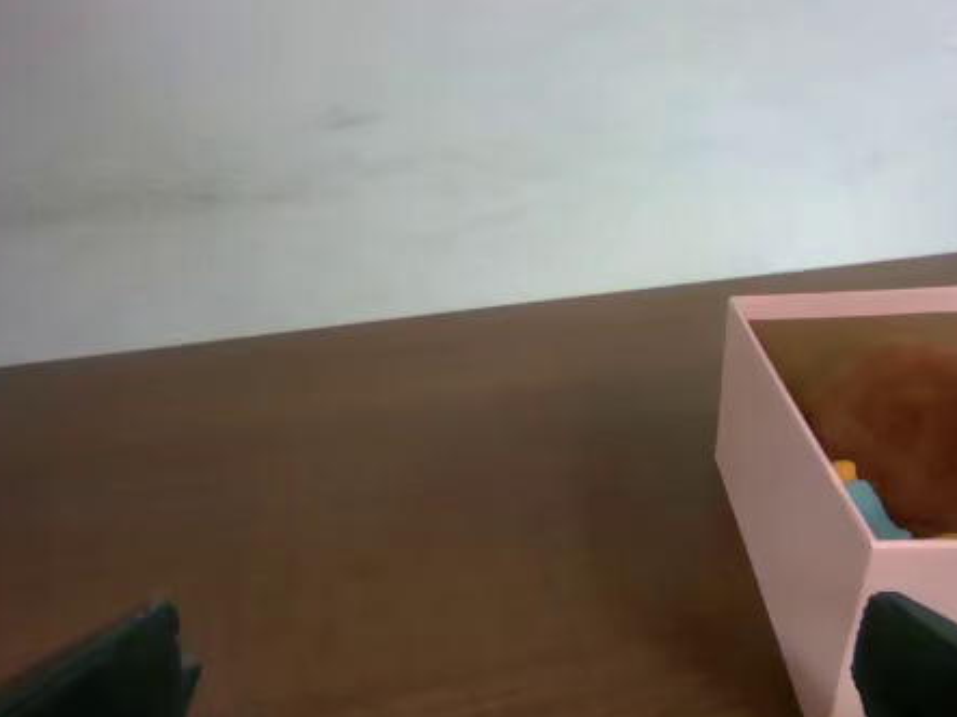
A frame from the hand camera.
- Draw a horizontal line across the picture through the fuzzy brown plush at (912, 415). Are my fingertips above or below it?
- below
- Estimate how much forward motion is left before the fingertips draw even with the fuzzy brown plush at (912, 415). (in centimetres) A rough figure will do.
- 22 cm
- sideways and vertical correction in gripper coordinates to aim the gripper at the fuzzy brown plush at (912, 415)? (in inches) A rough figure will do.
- right by 7 in / down by 3 in
